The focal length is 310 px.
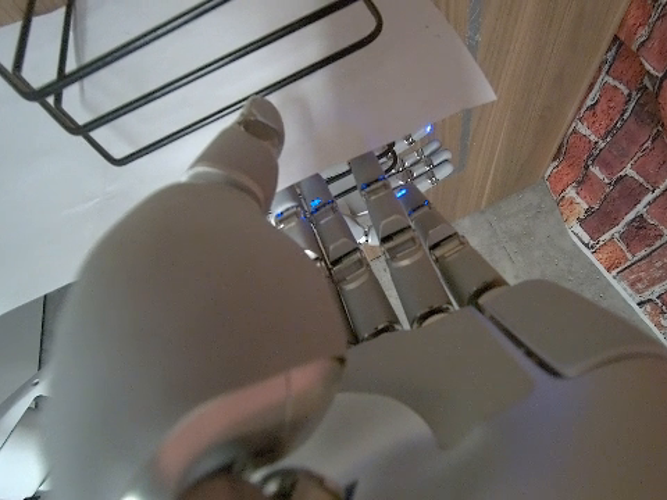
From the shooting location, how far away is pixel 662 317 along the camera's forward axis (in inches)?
21.91

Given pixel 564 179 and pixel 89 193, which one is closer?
pixel 89 193

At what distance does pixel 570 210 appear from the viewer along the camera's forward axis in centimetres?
69.7

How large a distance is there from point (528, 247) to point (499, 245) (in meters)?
0.069

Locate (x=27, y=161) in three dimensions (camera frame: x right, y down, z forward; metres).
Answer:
(-0.168, -0.044, 0.190)

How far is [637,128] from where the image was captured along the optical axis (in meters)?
0.501

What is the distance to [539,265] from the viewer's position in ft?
2.273

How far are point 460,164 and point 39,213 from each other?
602 mm

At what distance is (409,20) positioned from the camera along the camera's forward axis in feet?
0.495

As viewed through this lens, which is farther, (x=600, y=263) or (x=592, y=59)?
(x=600, y=263)

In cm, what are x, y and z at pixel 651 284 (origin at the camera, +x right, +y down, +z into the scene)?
(65.0, 6.4, 56.1)

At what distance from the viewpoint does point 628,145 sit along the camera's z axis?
52.3 centimetres

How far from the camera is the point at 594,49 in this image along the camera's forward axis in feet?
1.504

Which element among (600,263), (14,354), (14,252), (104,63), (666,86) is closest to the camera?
(104,63)

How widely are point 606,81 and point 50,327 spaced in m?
1.553

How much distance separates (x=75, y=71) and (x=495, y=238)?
0.796 meters

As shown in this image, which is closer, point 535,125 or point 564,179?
point 535,125

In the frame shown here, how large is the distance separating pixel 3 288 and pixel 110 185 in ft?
0.211

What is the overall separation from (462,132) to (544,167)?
1.131 ft

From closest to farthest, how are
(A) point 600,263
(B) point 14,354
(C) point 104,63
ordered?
(C) point 104,63
(A) point 600,263
(B) point 14,354

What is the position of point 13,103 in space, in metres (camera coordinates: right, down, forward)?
(-0.189, -0.080, 0.207)

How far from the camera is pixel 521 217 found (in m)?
0.744

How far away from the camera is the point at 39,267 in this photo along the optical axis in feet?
0.547
